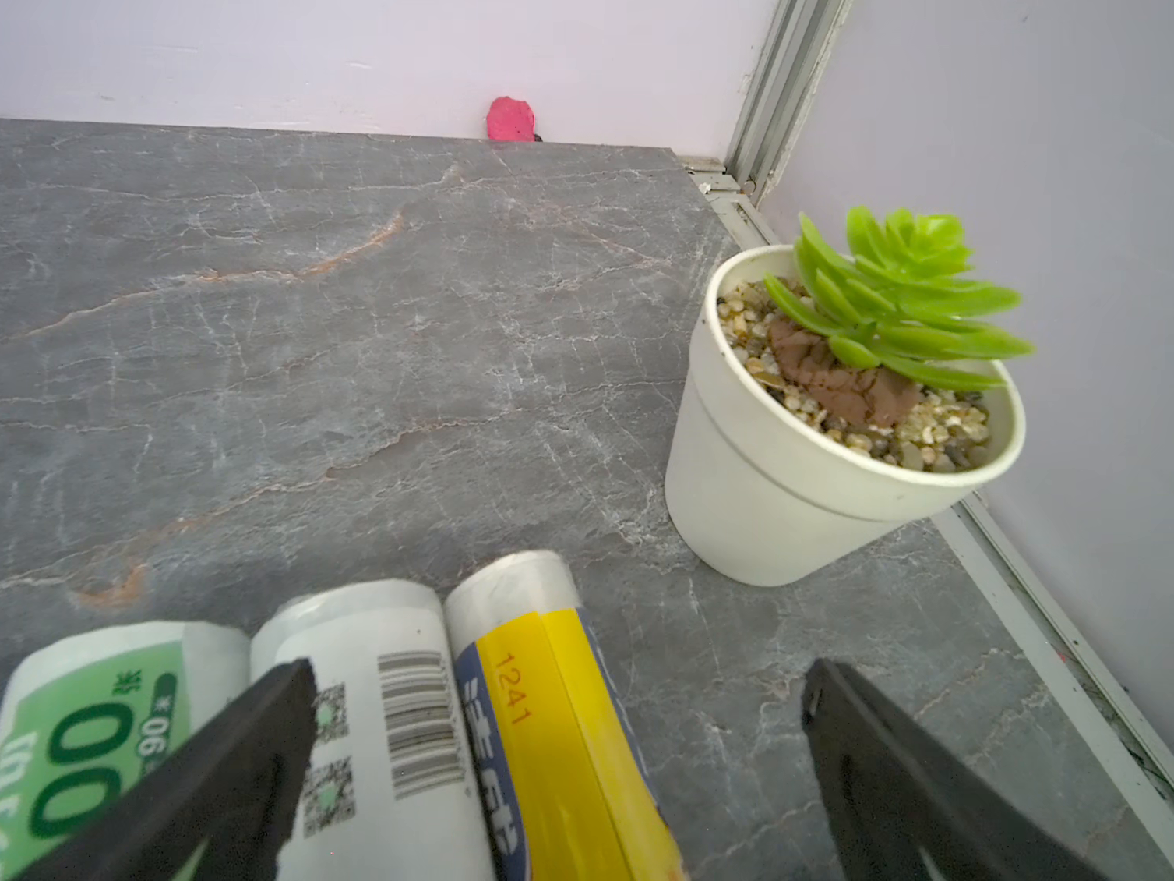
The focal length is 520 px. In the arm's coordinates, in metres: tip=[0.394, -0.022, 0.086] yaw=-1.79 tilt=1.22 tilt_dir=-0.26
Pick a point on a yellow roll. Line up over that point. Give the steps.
Yellow roll: pixel (557, 722)
Spot straight below the gripper: (538, 747)
Gap right in the image ≈ 0.004 m
Gap up in the image ≈ 0.005 m
Image right, in the arm's axes = (cos(yaw), sin(yaw)) = (cos(-1.79), sin(-1.79)) = (-0.217, -0.976)
Image up, in the arm's axes = (-sin(yaw), cos(yaw)) = (0.976, -0.217)
Move = gap right × image right + gap up × image up = 0.004 × (-0.217, -0.976) + 0.005 × (0.976, -0.217) = (0.004, -0.005) m
Goal = tip + move = (0.394, -0.022) + (0.004, -0.005) = (0.398, -0.027) m
Distance to move = √(0.004² + (-0.005)²) = 0.006 m
Lined up to begin with (within 0.02 m)? 0.006 < 0.02, so yes
